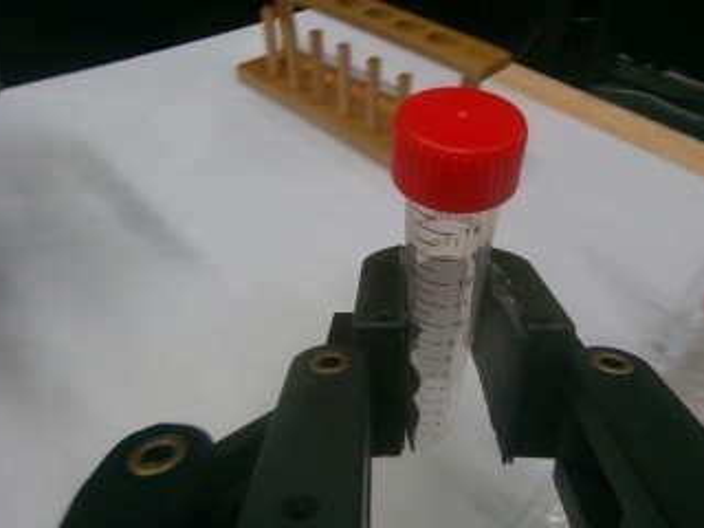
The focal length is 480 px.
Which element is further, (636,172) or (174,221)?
(636,172)

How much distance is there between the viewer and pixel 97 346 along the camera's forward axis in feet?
0.840

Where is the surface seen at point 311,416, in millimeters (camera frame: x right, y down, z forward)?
(-5, 19, 61)

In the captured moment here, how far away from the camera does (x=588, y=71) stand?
145.2 centimetres

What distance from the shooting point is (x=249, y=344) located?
0.836ft

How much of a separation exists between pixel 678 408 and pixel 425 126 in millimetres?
49

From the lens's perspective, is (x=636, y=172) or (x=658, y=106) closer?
(x=636, y=172)

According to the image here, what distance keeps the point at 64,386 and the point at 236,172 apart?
181 millimetres

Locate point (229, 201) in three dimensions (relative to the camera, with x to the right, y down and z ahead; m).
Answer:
(-0.083, -0.043, 0.336)

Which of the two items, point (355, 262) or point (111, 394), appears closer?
point (111, 394)

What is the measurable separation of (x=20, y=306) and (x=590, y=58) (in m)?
1.612

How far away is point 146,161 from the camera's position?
14.45 inches

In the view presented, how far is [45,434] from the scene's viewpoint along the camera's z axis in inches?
8.83

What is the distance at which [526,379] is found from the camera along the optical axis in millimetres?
74

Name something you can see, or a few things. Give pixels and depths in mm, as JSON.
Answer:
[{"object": "red cap", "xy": [458, 150], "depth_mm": 56}]

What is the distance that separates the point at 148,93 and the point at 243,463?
17.42 inches

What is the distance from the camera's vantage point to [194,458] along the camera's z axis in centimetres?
6.0

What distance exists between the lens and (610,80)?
1.768 metres
